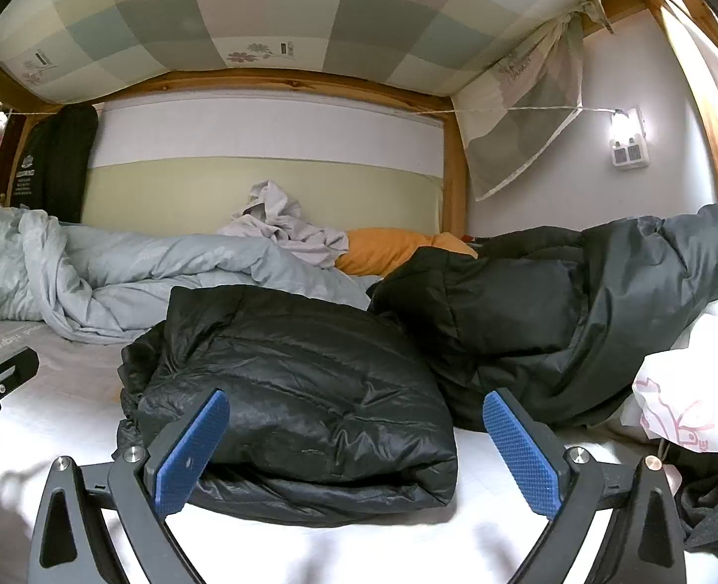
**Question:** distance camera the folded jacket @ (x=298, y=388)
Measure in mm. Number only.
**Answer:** 186

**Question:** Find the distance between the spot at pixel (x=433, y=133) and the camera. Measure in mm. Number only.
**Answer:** 1119

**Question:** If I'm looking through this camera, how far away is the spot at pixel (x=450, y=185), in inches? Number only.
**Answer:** 43.9

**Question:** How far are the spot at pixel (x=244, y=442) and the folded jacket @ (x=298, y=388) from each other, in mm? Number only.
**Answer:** 50

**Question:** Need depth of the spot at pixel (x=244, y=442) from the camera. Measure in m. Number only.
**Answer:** 0.159

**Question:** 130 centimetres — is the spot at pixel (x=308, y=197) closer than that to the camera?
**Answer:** Yes.

